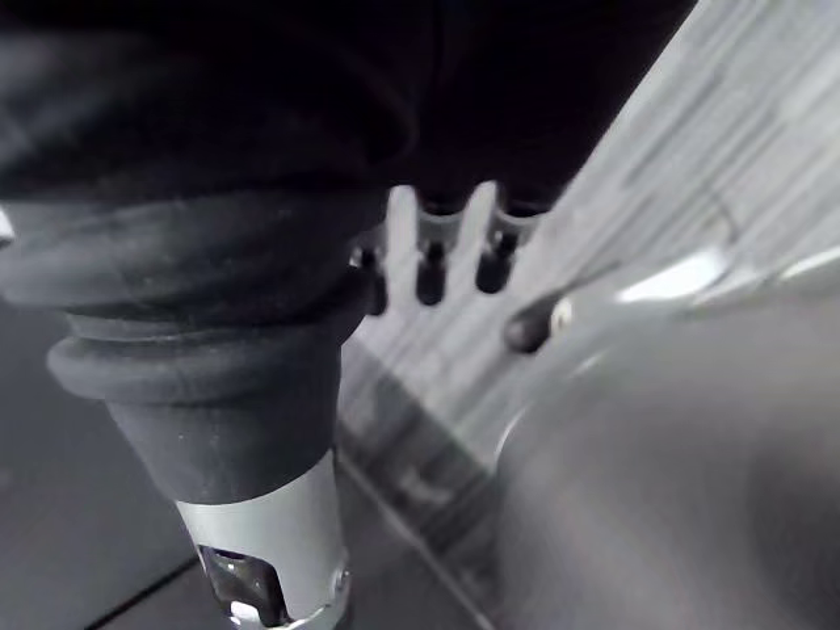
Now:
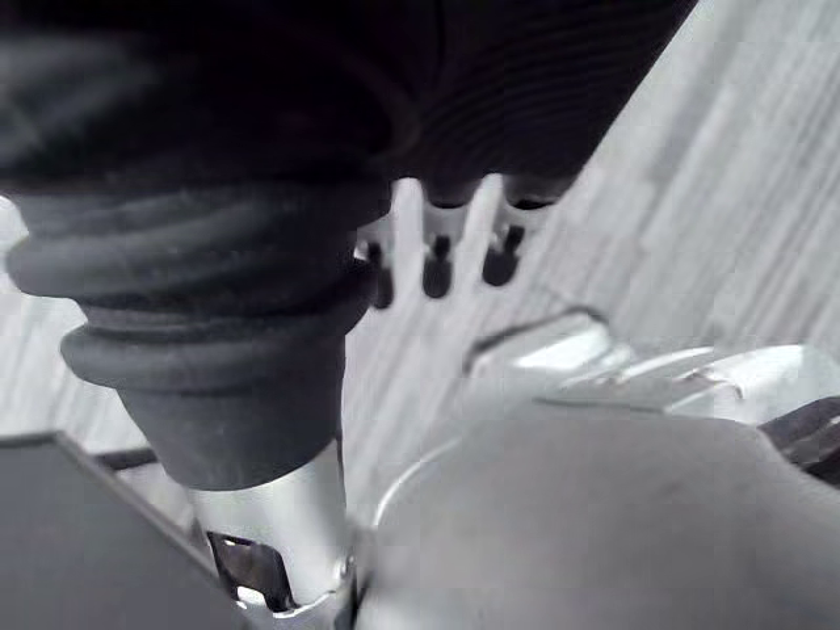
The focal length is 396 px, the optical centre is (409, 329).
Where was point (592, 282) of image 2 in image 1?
[773, 209]
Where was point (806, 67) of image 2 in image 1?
out of view
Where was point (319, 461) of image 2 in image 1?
on the gripper
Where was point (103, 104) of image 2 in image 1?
on the gripper
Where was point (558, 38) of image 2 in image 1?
on the gripper
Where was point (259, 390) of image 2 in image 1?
on the gripper
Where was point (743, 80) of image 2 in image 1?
out of view
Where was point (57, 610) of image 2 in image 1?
hidden
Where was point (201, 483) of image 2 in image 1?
on the gripper
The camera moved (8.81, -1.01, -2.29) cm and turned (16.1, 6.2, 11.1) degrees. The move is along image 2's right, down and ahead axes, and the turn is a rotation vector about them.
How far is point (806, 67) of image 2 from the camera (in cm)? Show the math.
In image 1: out of view, so can't triangulate
Depth ≈ 45.1 cm
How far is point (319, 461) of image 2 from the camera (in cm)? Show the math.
In image 1: it moves with the camera, so can't triangulate
Depth ≈ 7.7 cm
